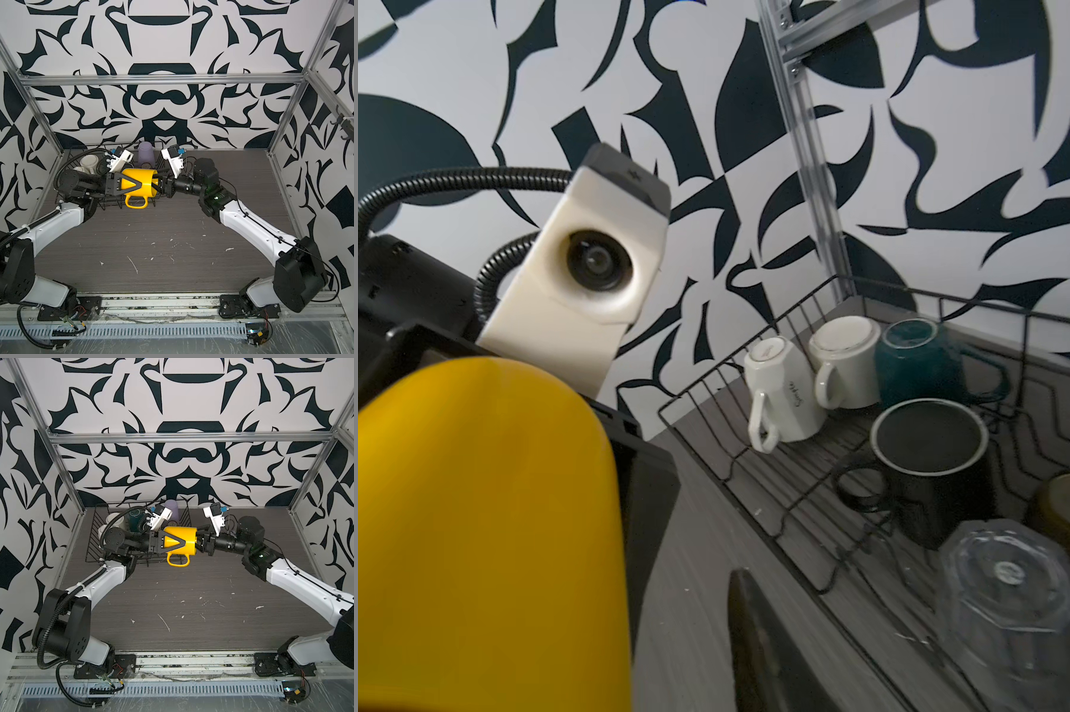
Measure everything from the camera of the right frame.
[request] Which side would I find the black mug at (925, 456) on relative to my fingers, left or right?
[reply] Right.
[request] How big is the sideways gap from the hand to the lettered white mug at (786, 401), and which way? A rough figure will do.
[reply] Right 136 millimeters.
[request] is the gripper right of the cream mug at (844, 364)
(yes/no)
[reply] No.
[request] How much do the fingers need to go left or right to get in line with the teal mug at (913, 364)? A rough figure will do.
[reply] Right 226 millimeters.
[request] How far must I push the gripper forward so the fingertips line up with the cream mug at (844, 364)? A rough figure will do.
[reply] 355 millimeters.
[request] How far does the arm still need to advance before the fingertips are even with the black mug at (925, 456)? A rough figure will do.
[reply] 182 millimeters.
